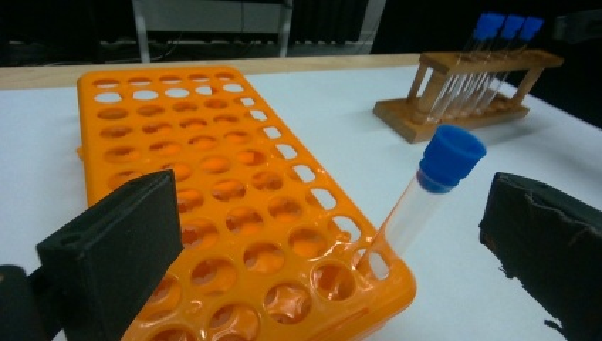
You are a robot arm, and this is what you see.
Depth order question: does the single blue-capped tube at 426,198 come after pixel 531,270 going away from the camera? Yes
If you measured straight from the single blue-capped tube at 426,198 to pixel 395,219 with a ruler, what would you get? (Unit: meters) 0.018 m
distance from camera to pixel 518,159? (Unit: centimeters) 34.5 cm
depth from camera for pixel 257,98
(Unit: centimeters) 24.6 cm
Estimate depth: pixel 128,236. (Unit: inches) 2.5 in
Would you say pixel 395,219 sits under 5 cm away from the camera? No
